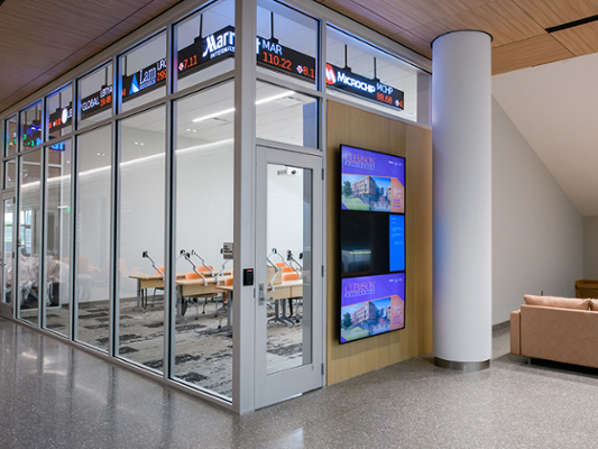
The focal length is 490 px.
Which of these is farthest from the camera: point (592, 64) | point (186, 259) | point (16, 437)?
point (592, 64)

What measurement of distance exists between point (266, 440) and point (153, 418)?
40.1 inches

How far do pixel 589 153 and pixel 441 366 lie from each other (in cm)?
630

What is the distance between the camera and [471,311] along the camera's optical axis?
204 inches

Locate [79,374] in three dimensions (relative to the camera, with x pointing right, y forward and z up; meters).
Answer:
(-2.29, 5.06, -1.56)

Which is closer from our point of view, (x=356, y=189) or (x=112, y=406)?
(x=112, y=406)

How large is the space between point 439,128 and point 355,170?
3.91 ft

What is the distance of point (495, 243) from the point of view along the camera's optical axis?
25.4 ft

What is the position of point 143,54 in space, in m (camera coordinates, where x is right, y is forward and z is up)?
(-1.68, 5.24, 1.83)

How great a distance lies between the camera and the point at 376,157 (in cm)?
513

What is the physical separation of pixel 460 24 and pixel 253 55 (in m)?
2.35

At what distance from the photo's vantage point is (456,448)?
3.29 metres

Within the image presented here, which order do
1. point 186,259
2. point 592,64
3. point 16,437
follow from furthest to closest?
point 592,64
point 186,259
point 16,437

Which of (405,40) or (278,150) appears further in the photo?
(405,40)

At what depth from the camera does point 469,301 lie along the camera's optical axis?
517 centimetres

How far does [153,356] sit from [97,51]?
11.9 ft

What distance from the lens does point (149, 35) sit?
5.04m

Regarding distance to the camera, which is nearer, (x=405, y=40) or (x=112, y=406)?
(x=112, y=406)

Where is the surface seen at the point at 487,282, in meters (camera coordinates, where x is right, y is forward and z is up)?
(2.02, 5.21, -0.62)

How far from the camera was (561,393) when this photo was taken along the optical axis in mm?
4501

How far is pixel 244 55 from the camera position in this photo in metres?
3.98

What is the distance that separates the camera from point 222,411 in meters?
3.99

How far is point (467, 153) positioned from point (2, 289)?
8.06 m
